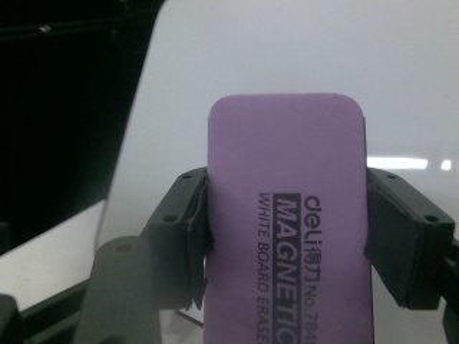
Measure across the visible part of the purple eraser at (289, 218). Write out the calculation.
Actual span ≈ 4.3 cm
Edge pixels: (210, 218), (366, 218)
Apparent span = 366 - 210 = 156 px
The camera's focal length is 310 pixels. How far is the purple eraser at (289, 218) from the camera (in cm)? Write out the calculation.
Distance = focal length * actual span / apparent span = 310 * 4.3 / 156 = 8.5 cm
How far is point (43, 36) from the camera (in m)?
1.19
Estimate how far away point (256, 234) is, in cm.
8.5
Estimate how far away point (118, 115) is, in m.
1.45
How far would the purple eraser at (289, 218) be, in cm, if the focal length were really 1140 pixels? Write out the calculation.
Distance = focal length * actual span / apparent span = 1140 * 4.3 / 156 = 31.4 cm
